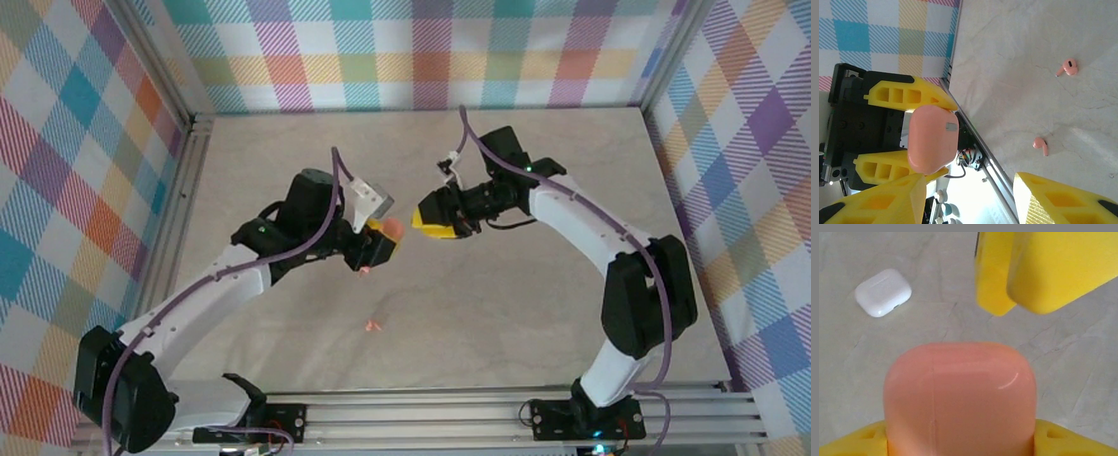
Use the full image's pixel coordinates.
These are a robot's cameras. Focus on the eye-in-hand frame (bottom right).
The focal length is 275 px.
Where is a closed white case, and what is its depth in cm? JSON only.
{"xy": [882, 292], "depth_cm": 30.1}
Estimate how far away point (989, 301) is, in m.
0.131
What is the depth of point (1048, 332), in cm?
35.2
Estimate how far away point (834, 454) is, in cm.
6.7
